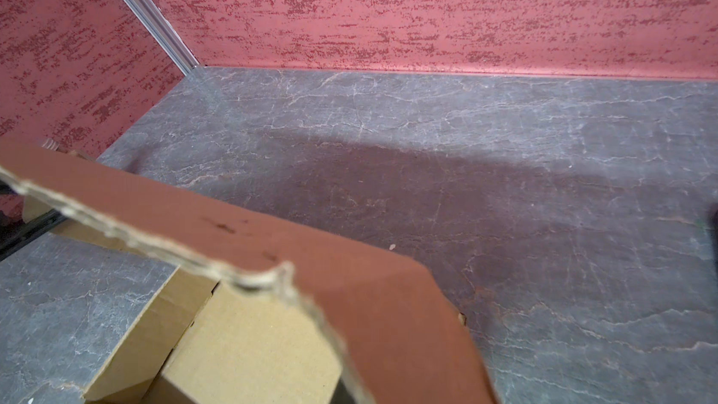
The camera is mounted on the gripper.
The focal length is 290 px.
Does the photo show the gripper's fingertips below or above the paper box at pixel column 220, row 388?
Above.
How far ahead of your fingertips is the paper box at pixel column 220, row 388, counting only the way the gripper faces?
About 3.6 in.
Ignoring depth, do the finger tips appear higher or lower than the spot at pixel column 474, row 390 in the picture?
Higher.
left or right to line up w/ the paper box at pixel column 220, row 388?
Left.
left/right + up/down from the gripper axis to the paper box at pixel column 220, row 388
Left: 5.6 in, down: 7.3 in.
